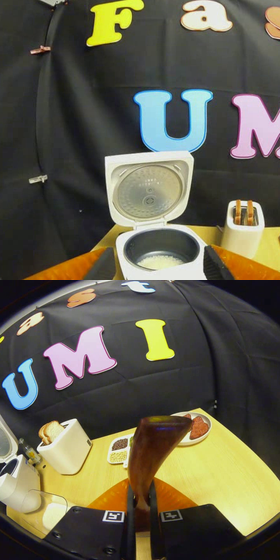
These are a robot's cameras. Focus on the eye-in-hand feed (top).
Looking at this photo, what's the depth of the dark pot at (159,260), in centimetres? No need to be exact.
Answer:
Around 51 centimetres.
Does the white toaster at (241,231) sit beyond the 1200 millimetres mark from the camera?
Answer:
No.
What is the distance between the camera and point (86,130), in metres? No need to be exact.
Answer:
Around 0.93 metres.
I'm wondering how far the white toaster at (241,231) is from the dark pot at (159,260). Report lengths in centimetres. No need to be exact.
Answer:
Around 27 centimetres.
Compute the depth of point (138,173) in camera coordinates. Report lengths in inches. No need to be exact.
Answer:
Around 20 inches.
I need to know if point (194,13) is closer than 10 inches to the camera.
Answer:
No.
